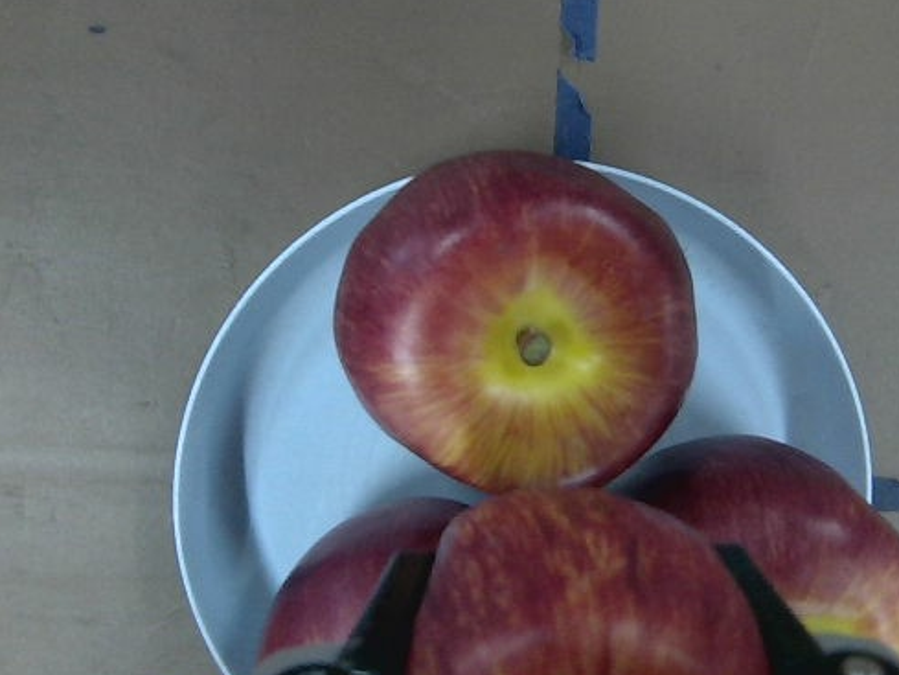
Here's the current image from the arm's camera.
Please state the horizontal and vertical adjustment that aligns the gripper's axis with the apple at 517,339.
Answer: left by 9 millimetres / up by 47 millimetres
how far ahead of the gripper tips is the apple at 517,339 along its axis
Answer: 9 millimetres
